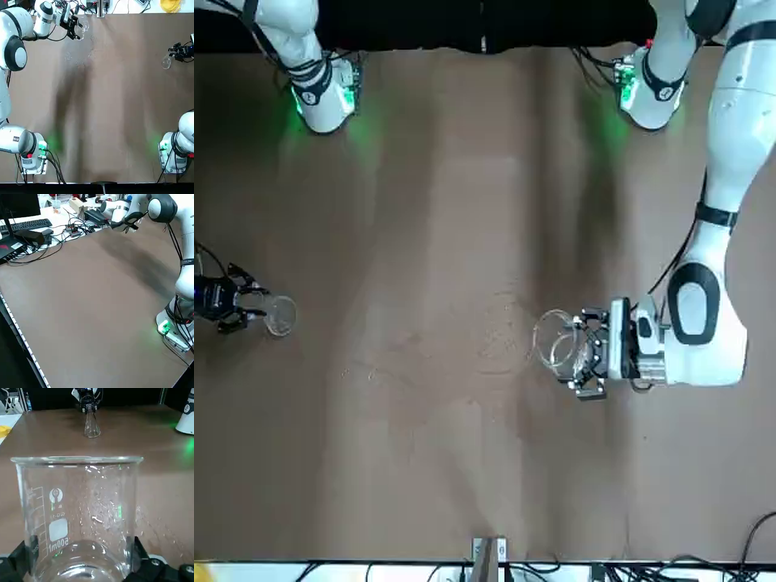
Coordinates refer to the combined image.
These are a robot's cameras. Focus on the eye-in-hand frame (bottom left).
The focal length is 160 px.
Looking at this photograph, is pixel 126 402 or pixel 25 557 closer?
pixel 25 557

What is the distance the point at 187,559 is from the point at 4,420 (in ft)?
4.303

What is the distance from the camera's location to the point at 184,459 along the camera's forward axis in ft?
2.134

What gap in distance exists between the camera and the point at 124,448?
28.68 inches

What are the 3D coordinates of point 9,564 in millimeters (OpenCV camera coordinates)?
(-53, 48, 92)

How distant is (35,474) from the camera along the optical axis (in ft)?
0.524

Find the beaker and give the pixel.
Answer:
(79,517)

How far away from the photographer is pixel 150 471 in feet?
1.896

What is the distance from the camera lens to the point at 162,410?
1.263 m

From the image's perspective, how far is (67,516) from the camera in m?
0.182

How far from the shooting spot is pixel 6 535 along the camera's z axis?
0.369 meters

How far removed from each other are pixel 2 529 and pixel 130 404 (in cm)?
140.9

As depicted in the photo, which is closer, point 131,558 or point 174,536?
point 131,558

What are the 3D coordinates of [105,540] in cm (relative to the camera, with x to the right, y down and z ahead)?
(1.2, 7.3, 20.5)

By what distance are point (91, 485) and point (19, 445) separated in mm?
711

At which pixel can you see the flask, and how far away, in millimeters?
(91, 426), 820 millimeters

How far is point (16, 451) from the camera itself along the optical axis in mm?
723

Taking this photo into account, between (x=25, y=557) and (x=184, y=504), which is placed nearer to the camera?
(x=25, y=557)

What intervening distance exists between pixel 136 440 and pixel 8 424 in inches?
33.43
